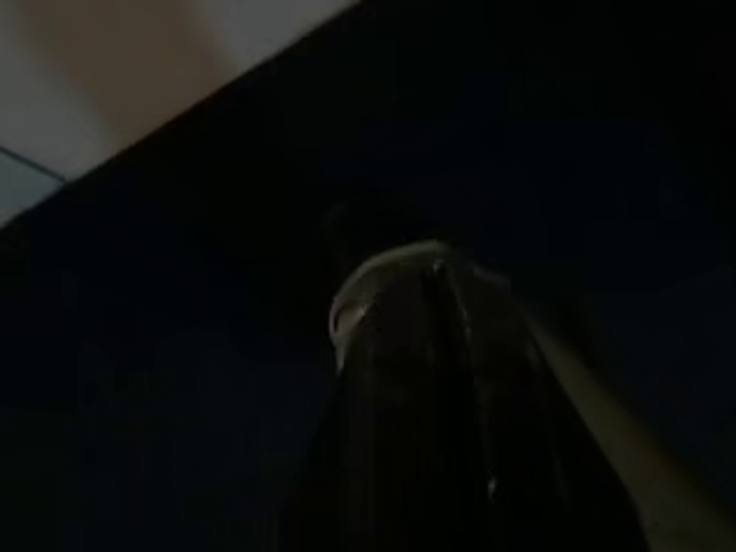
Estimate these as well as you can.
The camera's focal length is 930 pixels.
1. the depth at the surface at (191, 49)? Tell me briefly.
Estimated at 59.9 centimetres.
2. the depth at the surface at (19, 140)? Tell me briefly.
Estimated at 60.9 centimetres.
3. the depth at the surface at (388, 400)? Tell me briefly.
Estimated at 8.1 centimetres.
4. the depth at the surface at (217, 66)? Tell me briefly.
Estimated at 60.2 centimetres.
